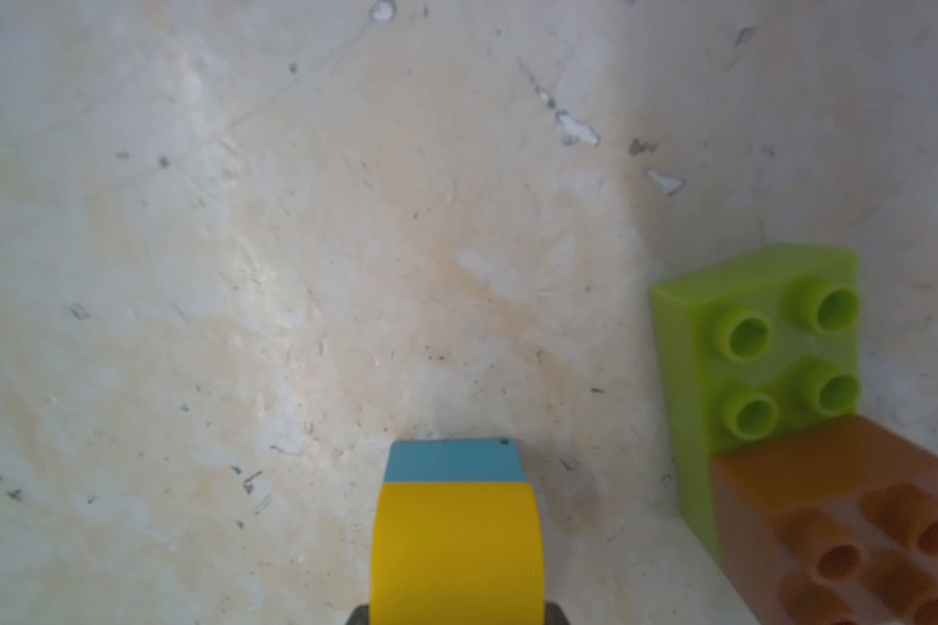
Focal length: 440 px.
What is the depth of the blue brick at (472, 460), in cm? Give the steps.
Actual size: about 3.0 cm
Edge pixels: (387, 461), (520, 460)
Size in pixels = sqrt((520 - 387)^2 + (461 - 460)^2) = 133 px
Depth = focal length * actual size / size in pixels = 440 * 3.0 / 133 = 9.9 cm
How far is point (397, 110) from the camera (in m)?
0.087
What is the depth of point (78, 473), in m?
0.111
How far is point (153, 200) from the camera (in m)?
0.091
